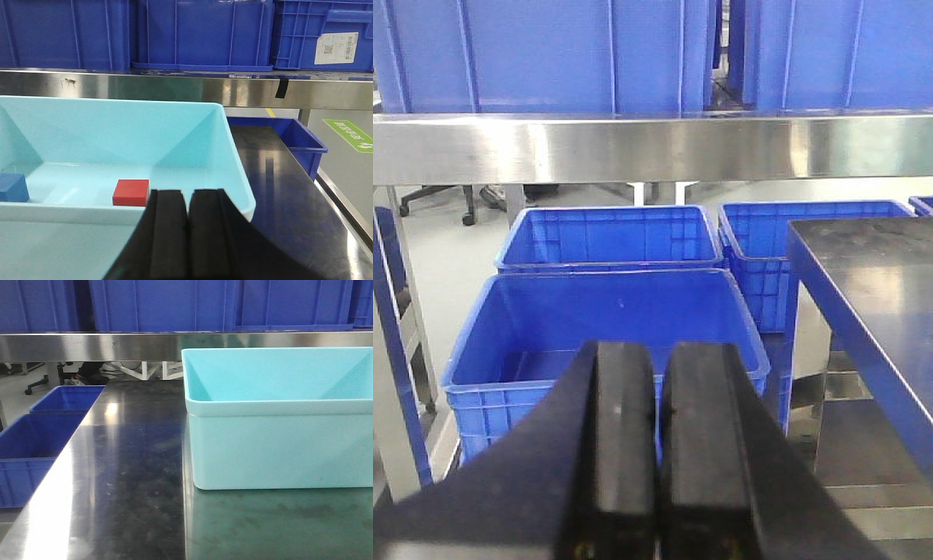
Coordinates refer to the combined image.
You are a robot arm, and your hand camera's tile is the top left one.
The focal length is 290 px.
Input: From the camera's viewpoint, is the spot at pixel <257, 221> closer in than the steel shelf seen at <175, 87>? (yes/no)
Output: yes
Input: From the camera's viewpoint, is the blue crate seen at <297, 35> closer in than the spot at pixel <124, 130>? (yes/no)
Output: no
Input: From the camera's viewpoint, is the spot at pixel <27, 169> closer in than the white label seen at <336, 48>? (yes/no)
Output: yes
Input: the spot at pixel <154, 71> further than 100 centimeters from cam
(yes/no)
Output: no
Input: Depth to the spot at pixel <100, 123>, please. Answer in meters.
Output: It's about 0.400 meters away.
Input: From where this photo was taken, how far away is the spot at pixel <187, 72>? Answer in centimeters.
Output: The camera is 62.5 centimeters from the spot at pixel <187, 72>.
